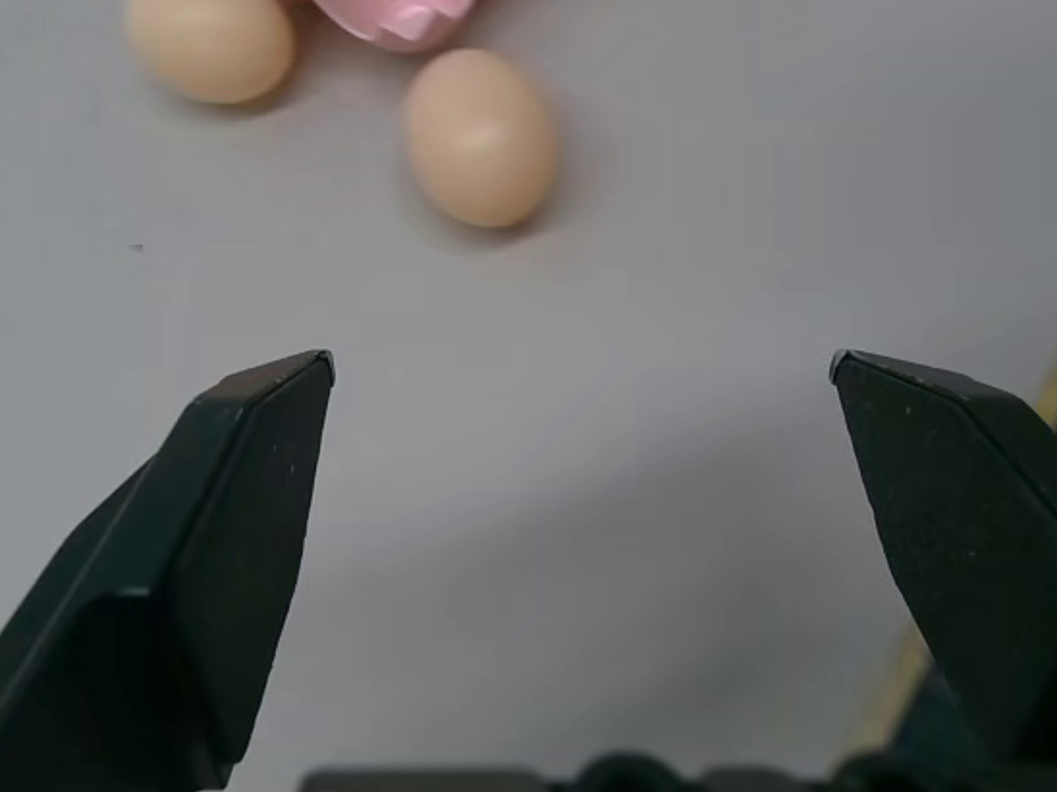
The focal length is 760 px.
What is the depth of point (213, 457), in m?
0.067
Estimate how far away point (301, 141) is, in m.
0.223
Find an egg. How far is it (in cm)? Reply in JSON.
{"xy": [481, 124], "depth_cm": 18.2}
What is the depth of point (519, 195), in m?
0.188
